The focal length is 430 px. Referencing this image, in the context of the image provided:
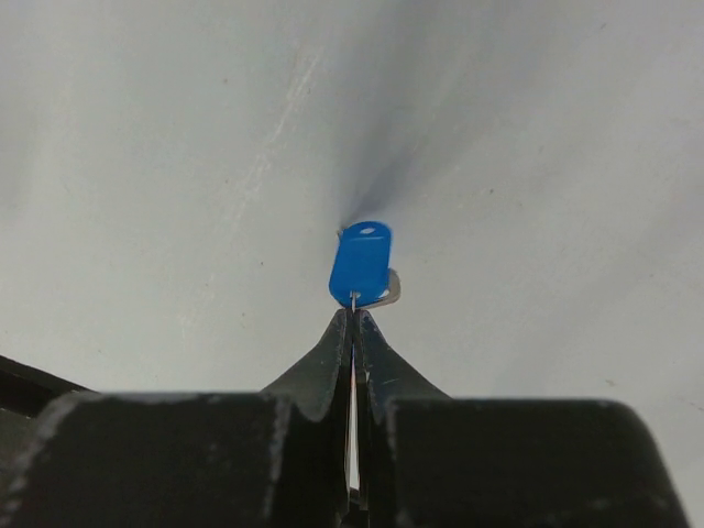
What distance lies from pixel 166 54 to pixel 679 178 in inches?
8.61

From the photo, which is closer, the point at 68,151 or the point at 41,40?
the point at 41,40

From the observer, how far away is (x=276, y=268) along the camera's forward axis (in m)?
0.211

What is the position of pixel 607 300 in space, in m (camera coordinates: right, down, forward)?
(0.127, 0.017, 0.217)

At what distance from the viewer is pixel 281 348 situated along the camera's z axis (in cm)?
23.6

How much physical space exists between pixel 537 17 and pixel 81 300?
24.6cm

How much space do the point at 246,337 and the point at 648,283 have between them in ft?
0.681

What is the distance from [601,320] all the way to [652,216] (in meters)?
0.059

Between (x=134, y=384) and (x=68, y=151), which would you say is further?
(x=134, y=384)

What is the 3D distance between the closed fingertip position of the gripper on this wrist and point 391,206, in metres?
0.064

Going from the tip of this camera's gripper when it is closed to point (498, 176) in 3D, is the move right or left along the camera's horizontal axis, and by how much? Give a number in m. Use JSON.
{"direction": "right", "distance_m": 0.063}

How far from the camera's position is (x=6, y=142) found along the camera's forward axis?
0.594ft

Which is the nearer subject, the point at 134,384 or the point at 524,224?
the point at 524,224

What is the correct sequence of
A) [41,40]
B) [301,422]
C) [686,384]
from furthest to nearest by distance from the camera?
1. [686,384]
2. [41,40]
3. [301,422]

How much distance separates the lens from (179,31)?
0.160m

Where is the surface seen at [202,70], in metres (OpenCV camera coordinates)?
(-0.060, -0.077, 0.167)

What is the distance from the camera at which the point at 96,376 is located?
250 millimetres

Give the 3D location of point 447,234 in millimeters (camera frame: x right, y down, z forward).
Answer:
(42, -15, 200)

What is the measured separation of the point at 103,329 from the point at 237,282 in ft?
0.274

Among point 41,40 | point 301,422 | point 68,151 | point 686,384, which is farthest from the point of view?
point 686,384

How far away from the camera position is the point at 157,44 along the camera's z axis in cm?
16.2

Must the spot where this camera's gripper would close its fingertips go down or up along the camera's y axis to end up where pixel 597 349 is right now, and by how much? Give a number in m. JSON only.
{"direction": "down", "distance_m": 0.028}

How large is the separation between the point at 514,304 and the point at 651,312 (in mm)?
72

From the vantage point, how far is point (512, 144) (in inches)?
7.04

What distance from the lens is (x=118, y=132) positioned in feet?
0.586

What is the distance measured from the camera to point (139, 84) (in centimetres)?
16.9

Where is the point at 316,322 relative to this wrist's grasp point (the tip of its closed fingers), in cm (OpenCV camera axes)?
(-2.0, 1.2, 7.7)
